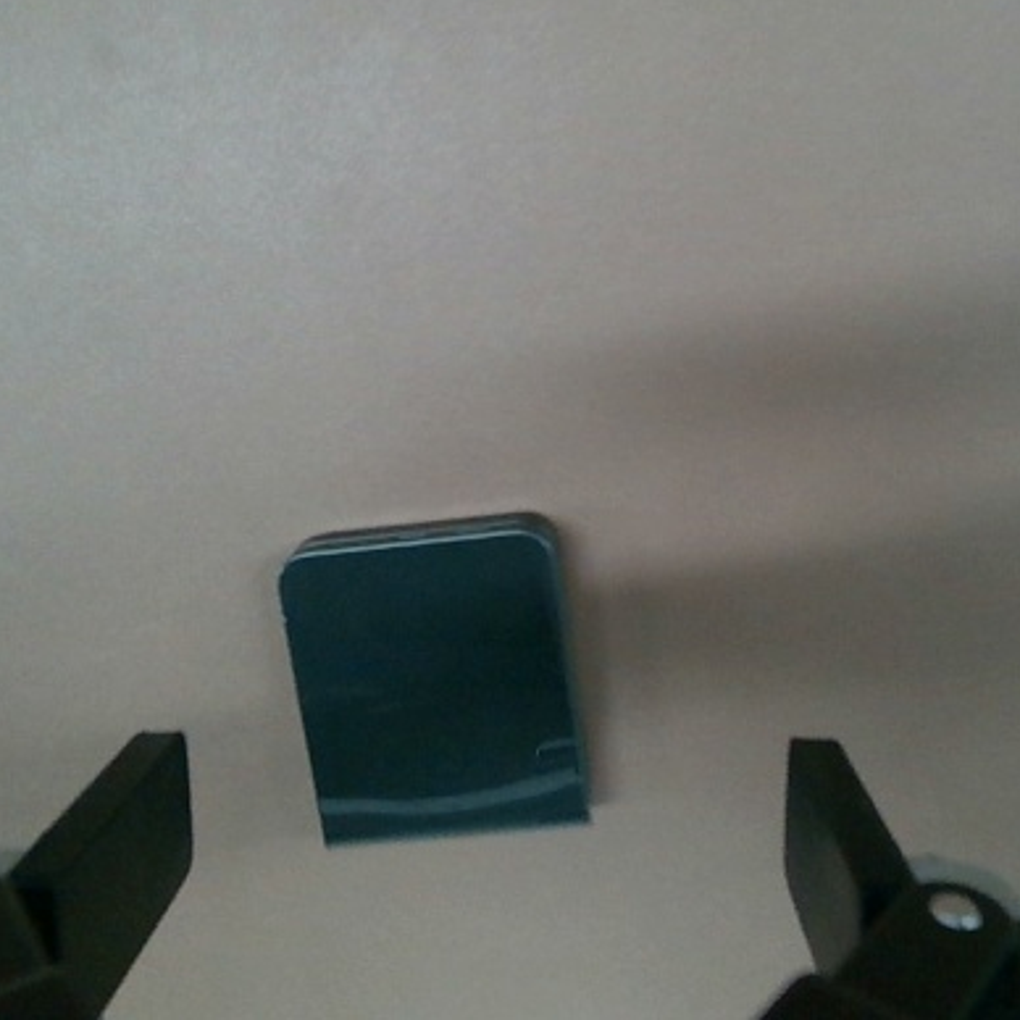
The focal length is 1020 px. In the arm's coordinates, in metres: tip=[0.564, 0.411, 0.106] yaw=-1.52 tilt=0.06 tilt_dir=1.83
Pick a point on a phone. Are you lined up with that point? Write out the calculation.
Phone: at (435, 682)
Spot straight below the gripper: (538, 583)
Gap right in the picture ≈ -0.026 m
Gap up in the picture ≈ -0.027 m
Picture right, in the arm's axes = (cos(yaw), sin(yaw)) = (cos(-1.52), sin(-1.52)) = (0.051, -0.999)
Picture up, in the arm's axes = (-sin(yaw), cos(yaw)) = (0.999, 0.051)
Move = gap right × picture right + gap up × picture up = -0.026 × (0.051, -0.999) + (-0.027) × (0.999, 0.051) = (-0.028, 0.025) m
Target = tip + move = (0.564, 0.411) + (-0.028, 0.025) = (0.536, 0.436) m
Distance to move = √((-0.028)² + 0.025²) = 0.038 m
Lined up (within 0.02 m)? 0.038 ≥ 0.02, so no
